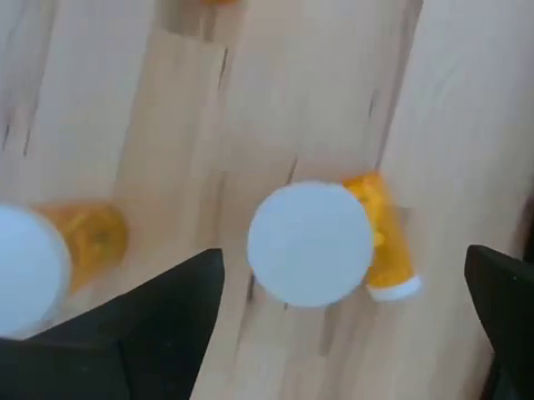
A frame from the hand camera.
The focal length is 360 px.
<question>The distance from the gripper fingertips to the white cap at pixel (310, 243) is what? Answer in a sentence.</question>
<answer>The Euclidean distance from the gripper fingertips to the white cap at pixel (310, 243) is 0.017 m.</answer>
